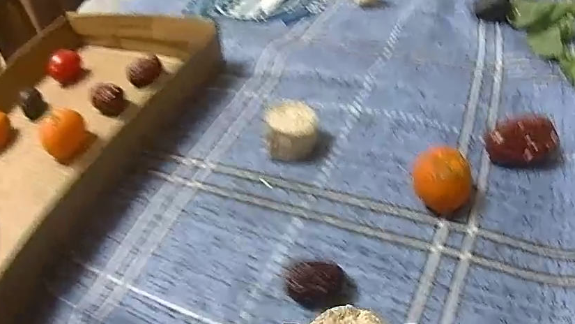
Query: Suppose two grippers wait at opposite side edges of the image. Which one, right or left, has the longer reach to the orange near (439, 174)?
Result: left
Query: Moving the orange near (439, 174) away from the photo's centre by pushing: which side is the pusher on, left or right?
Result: left
